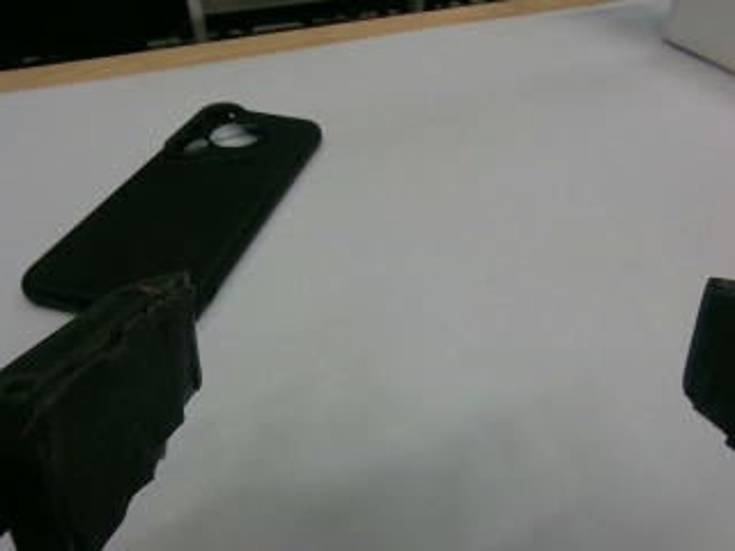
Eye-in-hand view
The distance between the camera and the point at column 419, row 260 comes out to 228 mm.
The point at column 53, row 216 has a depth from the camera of 251 mm.
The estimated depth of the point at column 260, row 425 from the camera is 171 mm.
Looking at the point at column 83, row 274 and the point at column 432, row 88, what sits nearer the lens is the point at column 83, row 274.
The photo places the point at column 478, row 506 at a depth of 151 mm.
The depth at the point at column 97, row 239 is 224 mm.
